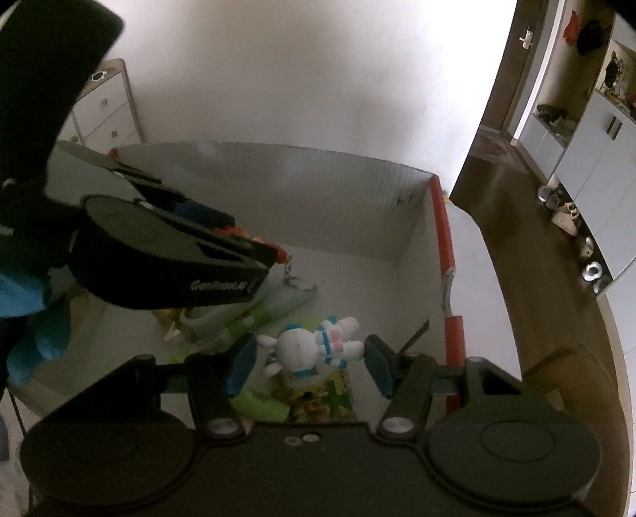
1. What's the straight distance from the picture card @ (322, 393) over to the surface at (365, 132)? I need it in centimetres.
Around 94.2 centimetres.
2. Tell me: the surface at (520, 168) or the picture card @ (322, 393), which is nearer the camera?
The picture card @ (322, 393) is closer to the camera.
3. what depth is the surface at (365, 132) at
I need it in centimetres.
It's 91.4 centimetres away.
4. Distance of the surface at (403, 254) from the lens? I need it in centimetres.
25.3 centimetres.
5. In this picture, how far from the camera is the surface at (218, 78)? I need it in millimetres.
The camera is 784 millimetres from the surface at (218, 78).
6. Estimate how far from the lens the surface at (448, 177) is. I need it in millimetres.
Roughly 1009 millimetres.
